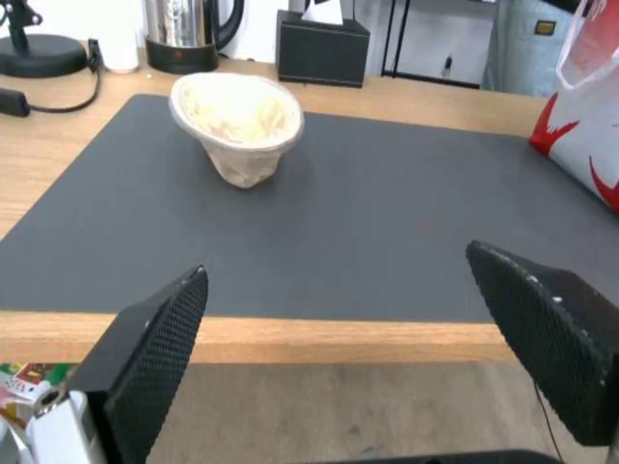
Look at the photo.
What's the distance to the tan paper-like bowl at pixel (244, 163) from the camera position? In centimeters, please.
33.9 centimeters
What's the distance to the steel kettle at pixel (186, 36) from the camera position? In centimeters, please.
61.8 centimeters
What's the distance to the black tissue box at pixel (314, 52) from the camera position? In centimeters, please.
68.0 centimeters
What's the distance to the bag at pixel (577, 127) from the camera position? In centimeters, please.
50.0 centimeters
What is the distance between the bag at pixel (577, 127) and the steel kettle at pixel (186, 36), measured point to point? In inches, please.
27.9 inches
